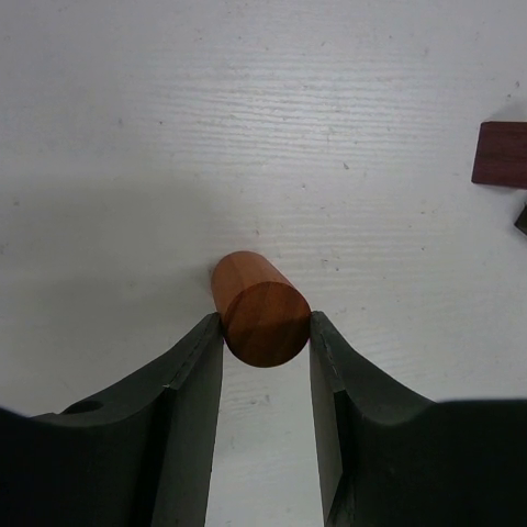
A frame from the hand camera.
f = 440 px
(1) Sweeping a vertical line from the image's left edge toward its right, would it reach the orange-brown cylinder located at (261,307) before the dark brown cube-like block located at (519,154)?
Solution: yes
(2) Would a robot that believes the orange-brown cylinder located at (261,307) is further right than the dark brown cube-like block located at (519,154) in this view be mistaken?
Solution: yes
